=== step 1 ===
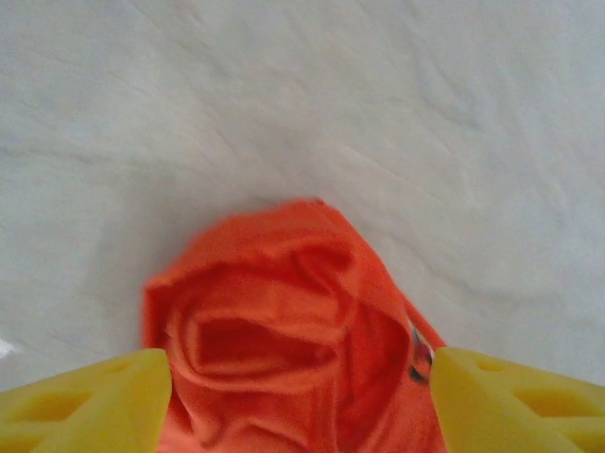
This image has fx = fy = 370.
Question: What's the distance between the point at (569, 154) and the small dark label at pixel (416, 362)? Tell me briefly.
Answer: That's roughly 253 mm.

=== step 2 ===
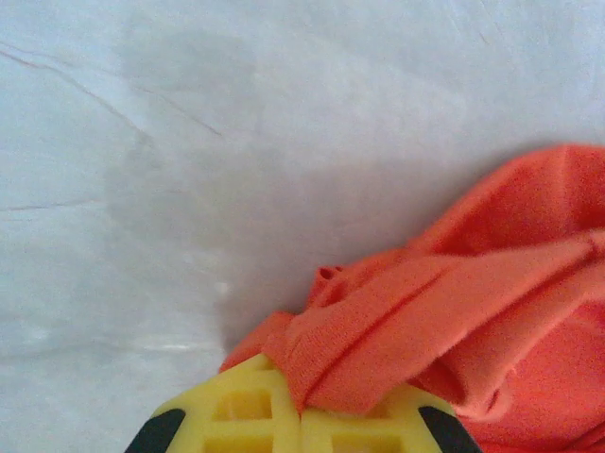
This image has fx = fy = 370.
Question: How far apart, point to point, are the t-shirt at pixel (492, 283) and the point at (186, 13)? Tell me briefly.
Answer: Approximately 94 mm.

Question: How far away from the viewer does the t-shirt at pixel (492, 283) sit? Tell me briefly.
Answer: Around 81 mm.

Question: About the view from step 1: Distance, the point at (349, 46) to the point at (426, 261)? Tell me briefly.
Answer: My estimate is 171 mm.

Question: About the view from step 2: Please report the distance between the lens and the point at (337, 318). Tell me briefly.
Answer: About 76 mm.

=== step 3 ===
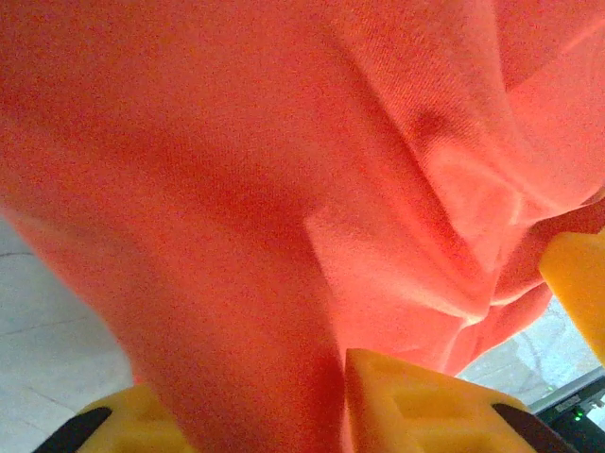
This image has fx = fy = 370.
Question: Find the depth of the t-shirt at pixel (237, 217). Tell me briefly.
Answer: It's about 76 mm away.

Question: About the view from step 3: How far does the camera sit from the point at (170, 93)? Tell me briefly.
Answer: It's 62 mm away.

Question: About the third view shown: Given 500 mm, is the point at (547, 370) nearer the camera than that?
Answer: Yes

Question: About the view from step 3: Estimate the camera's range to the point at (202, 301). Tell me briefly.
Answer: Its depth is about 70 mm.

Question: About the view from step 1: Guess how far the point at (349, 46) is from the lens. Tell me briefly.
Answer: 252 mm or so.

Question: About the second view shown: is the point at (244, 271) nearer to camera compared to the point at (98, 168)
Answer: No

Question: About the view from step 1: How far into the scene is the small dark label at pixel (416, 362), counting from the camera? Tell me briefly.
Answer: Approximately 260 mm.

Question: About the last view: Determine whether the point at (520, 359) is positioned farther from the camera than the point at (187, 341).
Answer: Yes

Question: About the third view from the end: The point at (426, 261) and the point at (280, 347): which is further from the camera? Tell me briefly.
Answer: Probably the point at (426, 261).

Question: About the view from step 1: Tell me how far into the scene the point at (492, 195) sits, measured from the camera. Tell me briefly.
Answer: It's 314 mm away.

